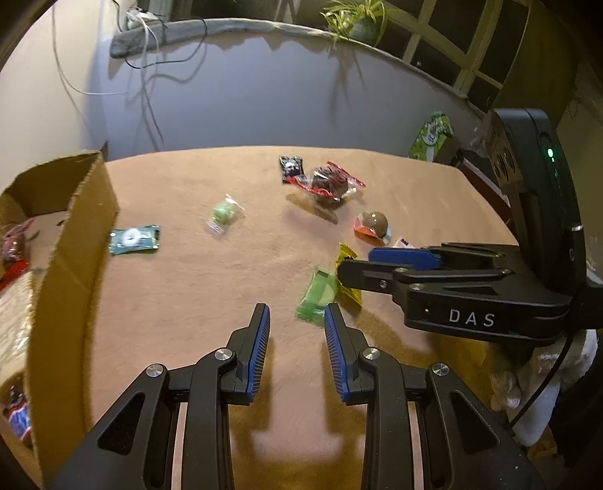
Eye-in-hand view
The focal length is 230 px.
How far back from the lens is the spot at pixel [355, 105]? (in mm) 637 millimeters
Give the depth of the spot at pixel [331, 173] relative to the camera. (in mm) 219 millimeters
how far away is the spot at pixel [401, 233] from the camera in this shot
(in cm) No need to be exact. 23 centimeters
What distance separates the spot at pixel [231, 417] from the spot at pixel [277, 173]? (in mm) 232 millimeters
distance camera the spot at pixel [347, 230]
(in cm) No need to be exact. 22 centimeters
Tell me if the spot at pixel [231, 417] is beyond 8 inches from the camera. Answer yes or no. No
